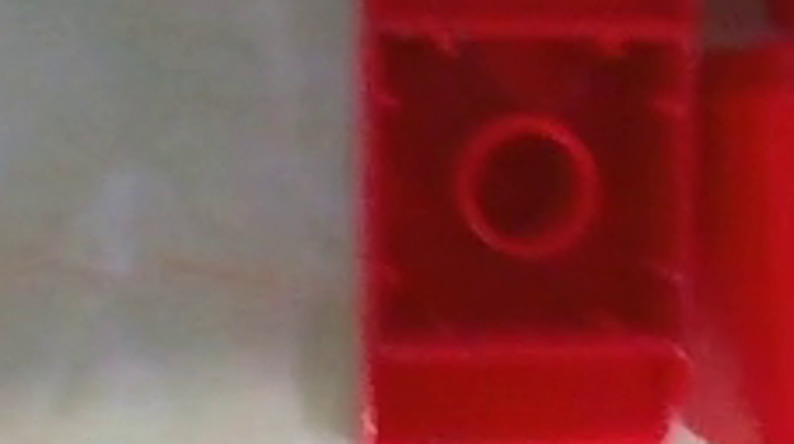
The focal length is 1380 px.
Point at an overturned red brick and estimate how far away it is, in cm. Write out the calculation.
Position in the image: (522, 176)
Endpoints: (363, 178), (692, 176)
Size in the image = sqrt((692 - 363)**2 + (178 - 176)**2) = 329 px
Physical size ~ 3.1 cm
Depth = focal length * physical size / size in the image = 1380 * 3.1 / 329 = 13.0 cm
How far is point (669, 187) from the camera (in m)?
0.132
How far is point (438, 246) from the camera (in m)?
0.132
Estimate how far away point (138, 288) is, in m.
0.147
